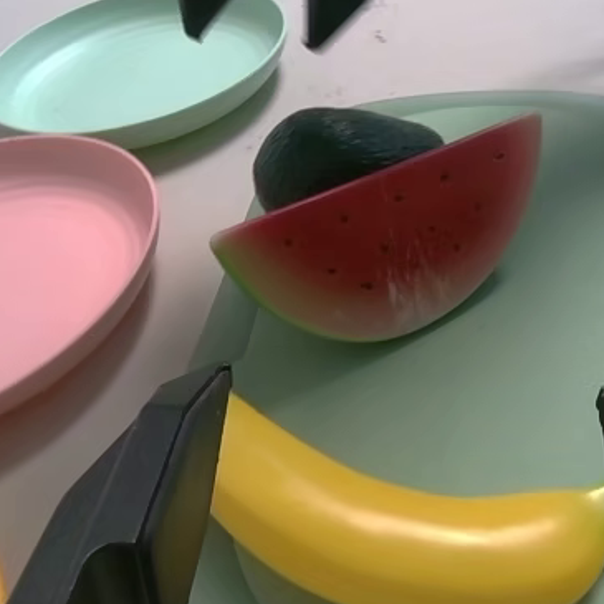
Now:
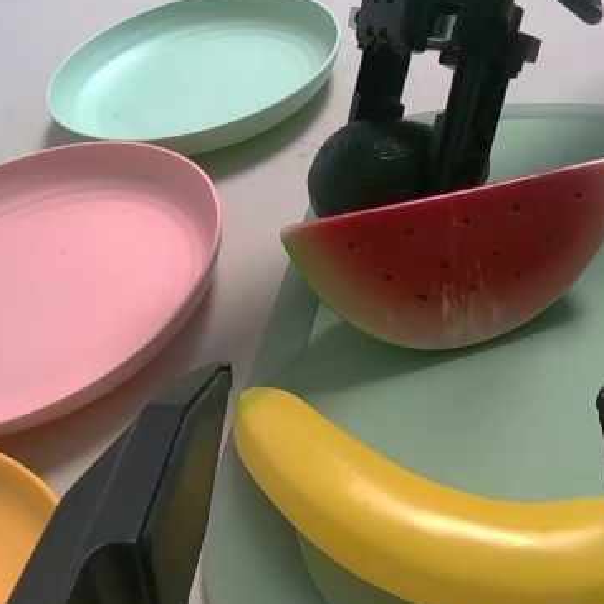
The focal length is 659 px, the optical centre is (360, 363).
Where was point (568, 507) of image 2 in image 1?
[519, 501]
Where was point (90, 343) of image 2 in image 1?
[19, 345]
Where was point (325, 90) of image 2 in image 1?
[272, 81]
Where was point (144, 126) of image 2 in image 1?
[83, 120]
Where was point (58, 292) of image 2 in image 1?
out of view
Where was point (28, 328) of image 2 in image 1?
out of view
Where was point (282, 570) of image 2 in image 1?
[220, 580]
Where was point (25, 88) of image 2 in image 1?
out of view
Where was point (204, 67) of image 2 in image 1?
[148, 60]
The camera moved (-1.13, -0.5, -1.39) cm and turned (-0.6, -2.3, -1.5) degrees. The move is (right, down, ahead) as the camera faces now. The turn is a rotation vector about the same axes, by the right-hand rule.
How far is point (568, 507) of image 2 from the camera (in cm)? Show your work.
Match in image 1: (519, 501)
Lens distortion: small
With the camera's turn undone = (519, 501) rotated by (0.6, 2.3, 1.5) degrees = (543, 500)
Parallax in x = 543 − 568 = -25 px
Pixels from centre = 543 − 360 = 183 px
Depth = (focal length × move right − pixels from centre × move ahead) ÷ parallax = (659 × (-1.13) − 183 × (-1.39)) ÷ (-25) = (-744.67 − (-254.37)) ÷ (-25) = -490.3 ÷ (-25) = 19.6 cm
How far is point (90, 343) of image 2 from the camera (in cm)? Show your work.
Match in image 1: (19, 345)
Lens distortion: small
With the camera's turn undone = (19, 345) rotated by (0.6, 2.3, 1.5) degrees = (52, 330)
Parallax in x = 52 − 90 = -38 px
Pixels from centre = 52 − 360 = -308 px
Depth = (focal length × move right − pixels from centre × move ahead) ÷ parallax = (659 × (-1.13) − (-308) × (-1.39)) ÷ (-38) = (-744.67 − 428.12) ÷ (-38) = -1172.79 ÷ (-38) = 30.9 cm
